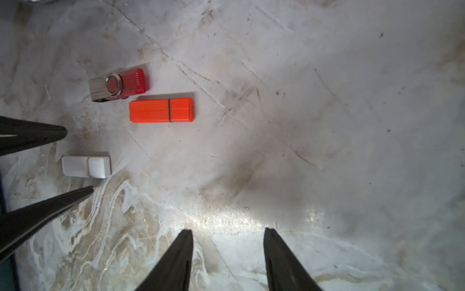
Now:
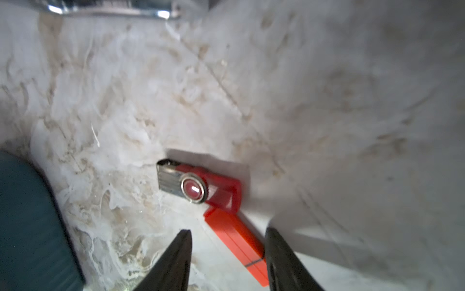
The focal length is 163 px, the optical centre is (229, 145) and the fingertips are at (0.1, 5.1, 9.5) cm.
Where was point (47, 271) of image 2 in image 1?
out of view
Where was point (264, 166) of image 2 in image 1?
[157, 58]
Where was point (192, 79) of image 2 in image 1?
[110, 19]
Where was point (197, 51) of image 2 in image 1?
[111, 3]
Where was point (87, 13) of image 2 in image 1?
[49, 1]
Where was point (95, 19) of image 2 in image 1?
[53, 3]
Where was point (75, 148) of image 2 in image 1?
[29, 111]
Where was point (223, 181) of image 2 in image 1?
[130, 71]
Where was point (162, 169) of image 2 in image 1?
[92, 81]
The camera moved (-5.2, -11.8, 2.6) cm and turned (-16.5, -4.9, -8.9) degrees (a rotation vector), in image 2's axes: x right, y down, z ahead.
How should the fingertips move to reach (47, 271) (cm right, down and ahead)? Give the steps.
In image 1: out of view, so can't triangulate
Depth ≈ 19.2 cm
Right of the camera ≈ -21.5 cm
Down from the camera ≈ 13.9 cm
From the fingertips = (right, down, depth) - fingertips = (-21.5, 13.9, 19.2) - (0.1, 5.1, 9.5) = (-21.6, 8.8, 9.7) cm
Between the fingers? no
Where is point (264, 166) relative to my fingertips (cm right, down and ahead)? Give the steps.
In image 1: (157, 58)
Lens distortion: small
Corrected for the turn = (157, 58) rotated by (16.5, 4.9, 8.9) degrees = (179, -23)
Parallax in y = -23 - 166 = -189 px
Pixels from centre = -23 - 145 = -168 px
Depth = (focal length * move down - pixels from centre * move ahead) / parallax = (163 * (-11.8) - (-168) * 2.6) / (-189) = (-1923.4 - (-436.8)) / (-189) = -1486.6 / (-189) = 7.9 cm
Right of the camera = (x - centre x) * depth / focal length = (264 - 229) * 7.9 / 163 = 1.7 cm
Down from the camera = (y - centre y) * depth / focal length = (166 - 145) * 7.9 / 163 = 1.0 cm
From the fingertips = (right, down, depth) - fingertips = (1.7, 1.0, 7.9) - (0.1, 5.1, 9.5) = (1.6, -4.1, -1.6) cm
Between the fingers? no
